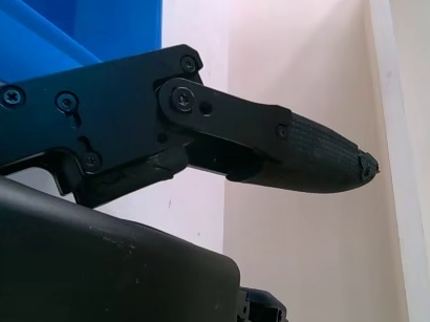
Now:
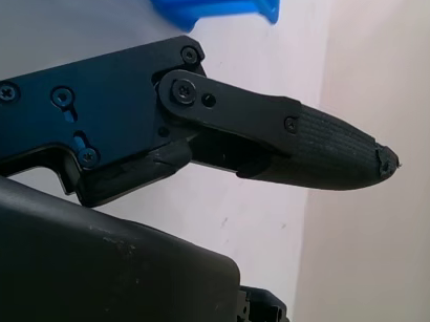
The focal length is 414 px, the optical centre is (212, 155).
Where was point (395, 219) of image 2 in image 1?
[305, 280]
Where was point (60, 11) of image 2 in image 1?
out of view
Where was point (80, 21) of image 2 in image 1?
out of view
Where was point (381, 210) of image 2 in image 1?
[290, 272]
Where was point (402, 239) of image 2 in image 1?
[312, 299]
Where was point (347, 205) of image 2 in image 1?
[259, 270]
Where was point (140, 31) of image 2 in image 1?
hidden
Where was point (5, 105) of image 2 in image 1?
on the gripper
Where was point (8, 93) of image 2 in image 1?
on the gripper
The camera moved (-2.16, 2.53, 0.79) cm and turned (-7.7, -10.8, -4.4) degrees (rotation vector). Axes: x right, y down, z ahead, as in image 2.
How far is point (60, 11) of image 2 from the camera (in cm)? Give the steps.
Same point in image 1: out of view, so can't triangulate
Depth ≈ 21.8 cm
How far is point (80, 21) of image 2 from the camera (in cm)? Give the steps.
Same point in image 1: out of view, so can't triangulate
Depth ≈ 23.0 cm
